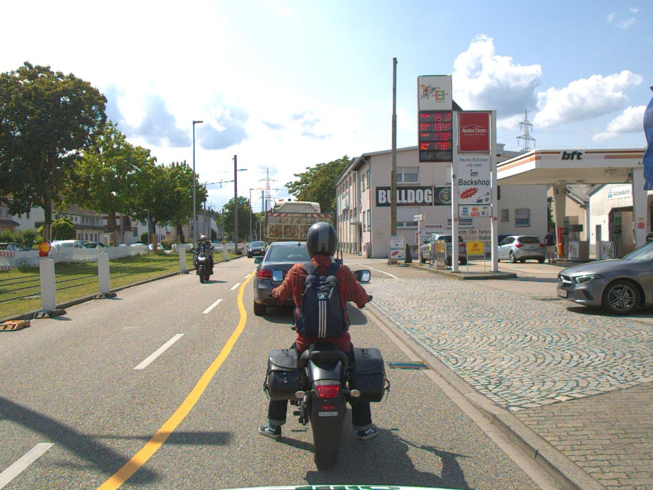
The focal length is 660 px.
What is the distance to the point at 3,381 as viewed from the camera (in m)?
7.45

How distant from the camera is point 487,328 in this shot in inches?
433

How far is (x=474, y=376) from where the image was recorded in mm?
7449

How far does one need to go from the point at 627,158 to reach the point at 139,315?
76.5ft

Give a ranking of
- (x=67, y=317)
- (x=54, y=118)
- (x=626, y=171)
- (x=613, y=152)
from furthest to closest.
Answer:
(x=54, y=118) > (x=626, y=171) > (x=613, y=152) > (x=67, y=317)

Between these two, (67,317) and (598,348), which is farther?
(67,317)

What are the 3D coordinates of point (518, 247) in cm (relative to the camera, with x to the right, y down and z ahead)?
(1041, 13, 3586)

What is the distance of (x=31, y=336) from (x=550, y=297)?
451 inches

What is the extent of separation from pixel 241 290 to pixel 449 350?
37.1 feet

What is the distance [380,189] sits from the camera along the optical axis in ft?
163

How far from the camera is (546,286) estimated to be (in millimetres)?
19926

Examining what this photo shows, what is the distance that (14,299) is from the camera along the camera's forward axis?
18.1m

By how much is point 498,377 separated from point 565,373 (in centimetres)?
76

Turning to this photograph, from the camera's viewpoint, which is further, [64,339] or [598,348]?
[64,339]

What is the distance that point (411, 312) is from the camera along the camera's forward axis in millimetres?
13730

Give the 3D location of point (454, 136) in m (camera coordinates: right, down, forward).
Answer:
(4.99, -4.04, 25.73)

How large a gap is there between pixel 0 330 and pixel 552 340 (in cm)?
947

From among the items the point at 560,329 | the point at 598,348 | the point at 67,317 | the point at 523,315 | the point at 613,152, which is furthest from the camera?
the point at 613,152

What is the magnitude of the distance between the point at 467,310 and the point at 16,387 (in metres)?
9.11

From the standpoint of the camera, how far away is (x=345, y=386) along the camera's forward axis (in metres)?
4.53

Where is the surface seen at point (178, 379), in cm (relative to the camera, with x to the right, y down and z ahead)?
(-166, 143, 734)

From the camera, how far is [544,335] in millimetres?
9975

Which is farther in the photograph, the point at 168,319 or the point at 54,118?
the point at 54,118
